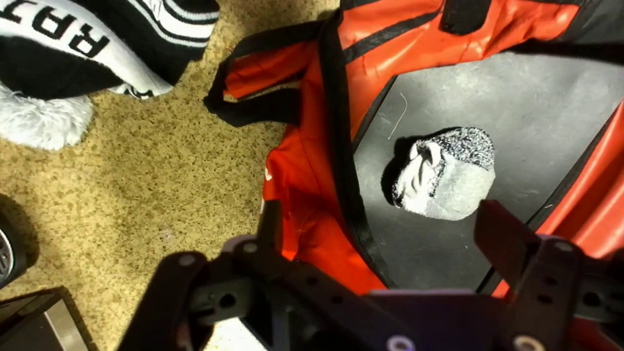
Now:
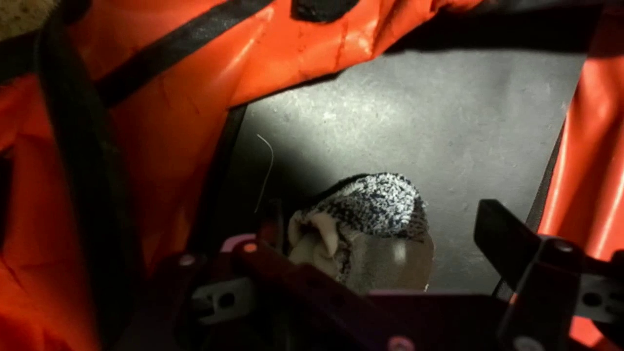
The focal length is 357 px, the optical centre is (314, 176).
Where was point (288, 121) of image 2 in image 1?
[420, 87]
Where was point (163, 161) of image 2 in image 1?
[355, 101]
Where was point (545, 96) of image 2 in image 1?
[602, 94]
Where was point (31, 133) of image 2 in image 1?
[309, 79]
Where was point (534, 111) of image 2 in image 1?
[590, 103]
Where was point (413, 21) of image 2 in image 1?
[511, 42]
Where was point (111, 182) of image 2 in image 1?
[343, 107]
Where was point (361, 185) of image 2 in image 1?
[458, 132]
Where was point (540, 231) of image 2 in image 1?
[574, 186]
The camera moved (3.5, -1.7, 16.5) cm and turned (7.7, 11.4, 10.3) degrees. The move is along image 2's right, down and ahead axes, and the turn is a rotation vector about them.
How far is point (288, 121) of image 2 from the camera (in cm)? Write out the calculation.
In image 1: (420, 87)
Lens distortion: small
Without the rotation = (420, 87) rotated by (-7.7, -11.4, -10.3) degrees = (332, 128)
Shift in x = 332 - 288 = 44 px
Pixels from centre = 332 - 314 = 18 px
Depth = (focal length * move right - pixels from centre * move ahead) / shift = (357 * 3.5 - 18 * 16.5) / 44 = (1249.5 - 297) / 44 = 952.5 / 44 = 21.6 cm
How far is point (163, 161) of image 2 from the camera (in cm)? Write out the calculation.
In image 1: (355, 101)
Lens distortion: small
Without the rotation = (355, 101) rotated by (-7.7, -11.4, -10.3) degrees = (274, 150)
Shift in x = 274 - 163 = 111 px
Pixels from centre = 274 - 314 = -40 px
Depth = (focal length * move right - pixels from centre * move ahead) / shift = (357 * 3.5 - (-40) * 16.5) / 111 = (1249.5 - (-660)) / 111 = 1909.5 / 111 = 17.2 cm
